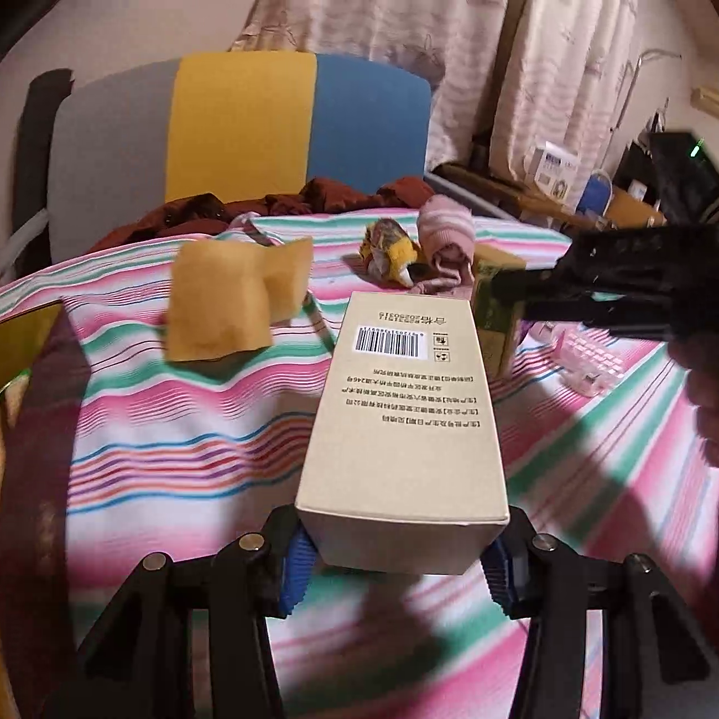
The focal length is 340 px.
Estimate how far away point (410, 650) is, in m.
0.10
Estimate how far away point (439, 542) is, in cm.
8.2
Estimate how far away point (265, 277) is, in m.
0.19
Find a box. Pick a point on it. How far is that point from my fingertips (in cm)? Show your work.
Where the fingertips would meet: pixel (396, 475), depth ≈ 13.1 cm
Box: pixel (402, 485), depth ≈ 7.9 cm
Ahead = object depth - fingertip depth = 7.9 - 13.1 = -5.2 cm
Right of the fingertips ≈ 0.2 cm
Down from the fingertips ≈ -1.1 cm
Total distance = √(ahead² + right² + down²) = √((-5.2)² + 0.2² + (-1.1)²) = 5.3 cm
